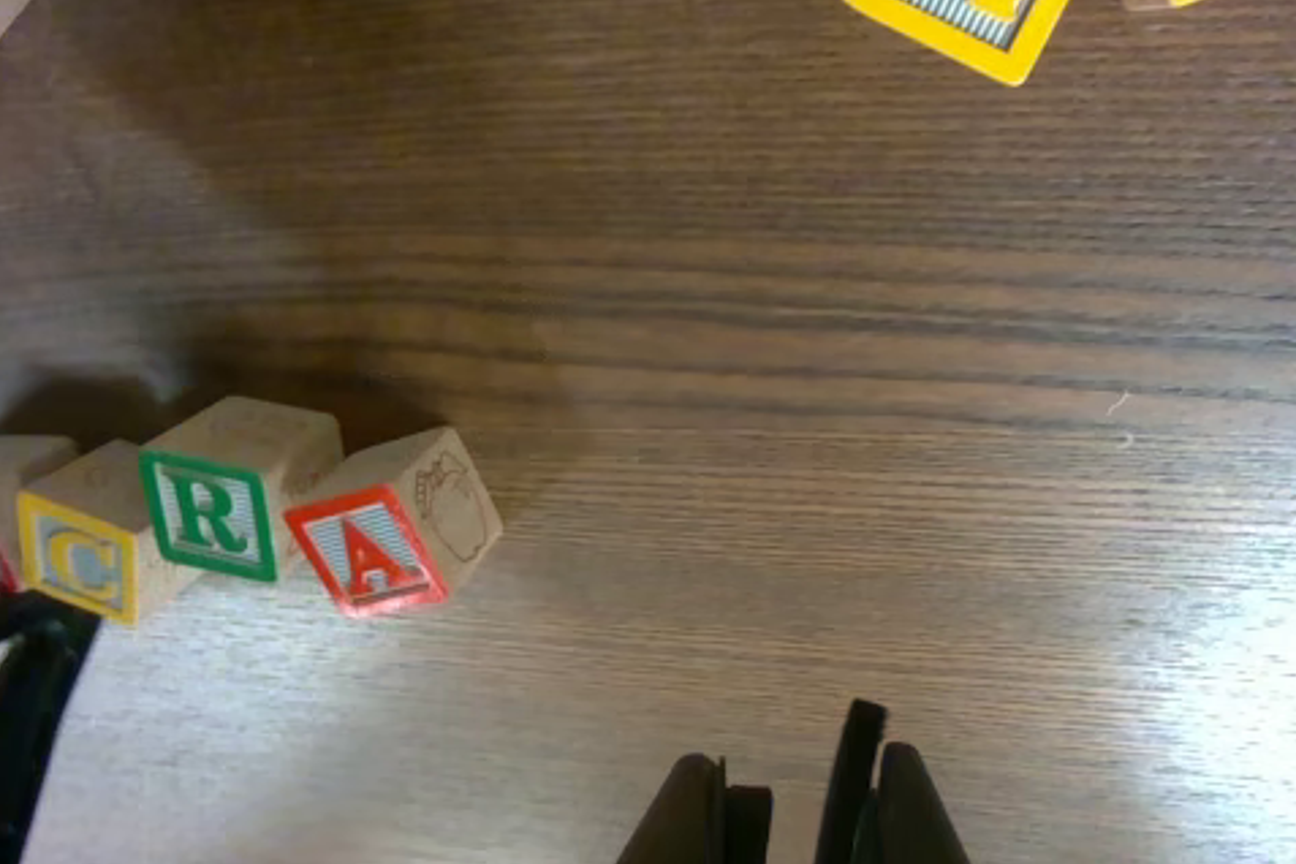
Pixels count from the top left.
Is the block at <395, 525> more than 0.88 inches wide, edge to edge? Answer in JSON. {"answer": true}
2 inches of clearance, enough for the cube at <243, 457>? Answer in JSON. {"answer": true}
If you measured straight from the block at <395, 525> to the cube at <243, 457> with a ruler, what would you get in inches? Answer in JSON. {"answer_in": 1.5}
